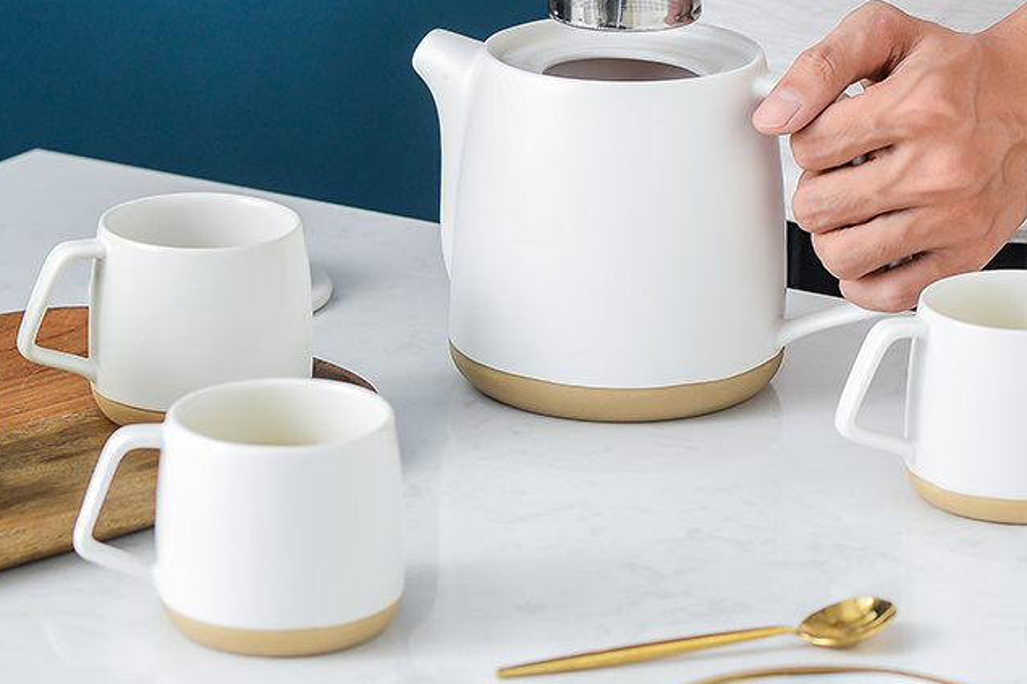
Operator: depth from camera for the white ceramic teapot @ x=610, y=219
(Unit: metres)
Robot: 1.067 m.
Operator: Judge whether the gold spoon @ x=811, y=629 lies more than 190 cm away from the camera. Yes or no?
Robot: No
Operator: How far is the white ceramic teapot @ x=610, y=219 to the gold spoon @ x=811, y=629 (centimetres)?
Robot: Roughly 20.0 cm in a straight line.
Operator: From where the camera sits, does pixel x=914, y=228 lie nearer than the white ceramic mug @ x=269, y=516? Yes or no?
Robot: No
